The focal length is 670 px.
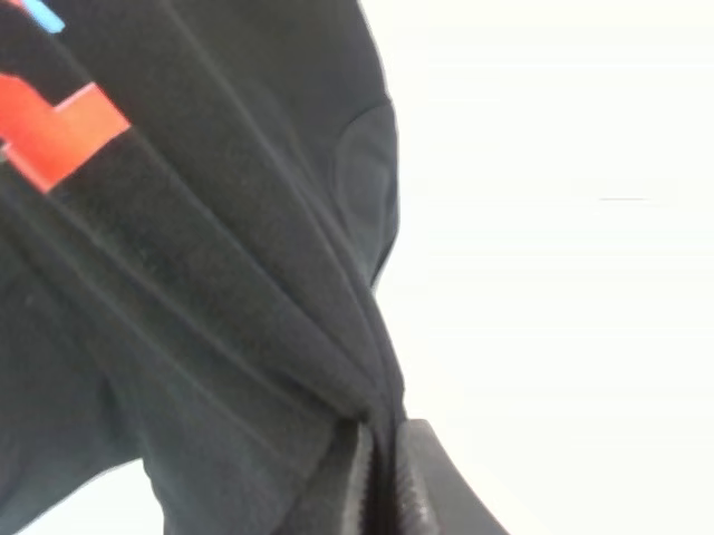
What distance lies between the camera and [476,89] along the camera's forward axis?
37.6 cm

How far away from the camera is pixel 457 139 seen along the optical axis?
36.5 centimetres

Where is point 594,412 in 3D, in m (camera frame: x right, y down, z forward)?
(0.153, 0.090, 0.434)

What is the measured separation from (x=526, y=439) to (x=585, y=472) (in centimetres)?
5.5

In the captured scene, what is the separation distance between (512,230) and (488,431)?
0.121 metres

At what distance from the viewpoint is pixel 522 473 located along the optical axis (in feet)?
1.364

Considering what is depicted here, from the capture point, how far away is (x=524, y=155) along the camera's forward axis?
394mm

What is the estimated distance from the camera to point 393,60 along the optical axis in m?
0.352

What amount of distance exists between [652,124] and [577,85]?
2.35 inches

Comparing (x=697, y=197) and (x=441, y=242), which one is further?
(x=697, y=197)

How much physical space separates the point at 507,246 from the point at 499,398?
9.0 centimetres

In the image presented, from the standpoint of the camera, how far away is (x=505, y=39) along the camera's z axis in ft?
1.247

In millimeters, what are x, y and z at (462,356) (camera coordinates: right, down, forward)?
(62, 48, 387)

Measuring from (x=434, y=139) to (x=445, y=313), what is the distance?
0.317 ft

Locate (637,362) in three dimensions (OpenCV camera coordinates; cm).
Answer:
(18.6, 5.9, 44.6)

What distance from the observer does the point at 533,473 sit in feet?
1.375

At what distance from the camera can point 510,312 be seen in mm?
391

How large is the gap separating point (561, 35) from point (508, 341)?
0.180m

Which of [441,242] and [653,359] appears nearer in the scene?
[441,242]

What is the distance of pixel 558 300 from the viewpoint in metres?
0.414
